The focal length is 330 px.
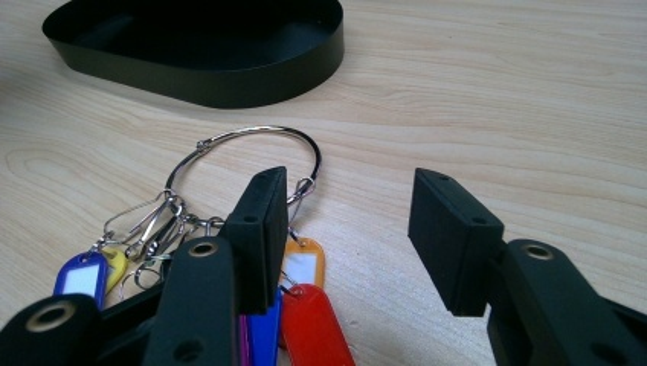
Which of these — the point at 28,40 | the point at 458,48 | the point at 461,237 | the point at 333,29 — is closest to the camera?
the point at 461,237

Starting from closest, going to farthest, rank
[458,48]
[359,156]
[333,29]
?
[359,156]
[458,48]
[333,29]

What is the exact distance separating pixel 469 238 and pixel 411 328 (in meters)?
0.07

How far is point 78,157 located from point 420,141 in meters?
0.22

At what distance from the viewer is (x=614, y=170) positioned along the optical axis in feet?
0.58

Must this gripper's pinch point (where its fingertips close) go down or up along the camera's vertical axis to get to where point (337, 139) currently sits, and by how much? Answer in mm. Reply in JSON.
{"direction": "up", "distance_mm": 36}

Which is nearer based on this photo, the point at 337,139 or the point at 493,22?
the point at 337,139

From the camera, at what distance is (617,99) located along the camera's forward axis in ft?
0.70

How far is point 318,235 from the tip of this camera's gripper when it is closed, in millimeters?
55

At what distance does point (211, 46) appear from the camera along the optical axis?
30.3 cm

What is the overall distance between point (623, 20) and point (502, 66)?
0.13 meters

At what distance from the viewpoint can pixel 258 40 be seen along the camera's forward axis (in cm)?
30.4

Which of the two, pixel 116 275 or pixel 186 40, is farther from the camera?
pixel 186 40

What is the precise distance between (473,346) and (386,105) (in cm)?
15.5

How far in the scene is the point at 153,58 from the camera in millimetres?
296

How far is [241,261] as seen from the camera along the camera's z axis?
75mm

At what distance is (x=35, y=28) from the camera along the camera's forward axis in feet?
1.20

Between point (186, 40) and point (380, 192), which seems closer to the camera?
point (380, 192)

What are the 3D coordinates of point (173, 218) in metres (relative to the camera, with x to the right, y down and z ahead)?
(-0.072, 0.017, 0.160)

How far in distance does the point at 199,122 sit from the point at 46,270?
0.12 m

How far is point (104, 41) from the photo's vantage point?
330 mm

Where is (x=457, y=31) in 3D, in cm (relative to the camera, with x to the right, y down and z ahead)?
(12.0, -13.6, 29.2)

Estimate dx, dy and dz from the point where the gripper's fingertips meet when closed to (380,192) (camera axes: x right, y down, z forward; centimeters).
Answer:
(2.2, -0.3, 6.5)

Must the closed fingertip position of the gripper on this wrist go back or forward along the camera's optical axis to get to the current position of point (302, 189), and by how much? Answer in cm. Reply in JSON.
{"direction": "forward", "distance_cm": 5.5}

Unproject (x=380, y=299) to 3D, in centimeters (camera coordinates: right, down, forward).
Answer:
(2.5, 4.9, 14.0)

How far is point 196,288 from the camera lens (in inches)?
2.33
